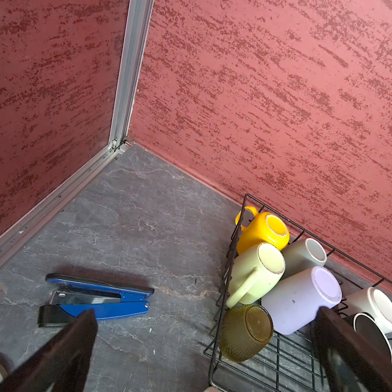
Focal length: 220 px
Q1. Please report the distance between the lens and the blue stapler at (97,298).
[a] 0.338 m
[b] 0.636 m
A1. [a] 0.338 m

Q2. How far does the surface at (170,281) lie from the point of view of this shot?
[a] 0.821 m
[b] 0.422 m
A2. [b] 0.422 m

Q3. I want to know how far the surface at (156,231) is from the camera.
[a] 0.477 m
[b] 0.839 m
A3. [a] 0.477 m

Q4. How far away does the surface at (1,287) sit from the point where this was shot?
[a] 0.179 m
[b] 0.324 m
[c] 0.099 m
[d] 0.055 m
A4. [b] 0.324 m

Q5. Estimate the true distance between the blue stapler at (97,298) and the surface at (84,197).
[a] 0.202 m
[b] 0.295 m
A5. [a] 0.202 m

Q6. The surface at (289,312) and the surface at (287,233): which is further from the camera?
[a] the surface at (287,233)
[b] the surface at (289,312)
A6. [a] the surface at (287,233)

Q7. Can you tell how far the surface at (84,197) is from the camera?
[a] 0.903 m
[b] 0.459 m
A7. [b] 0.459 m

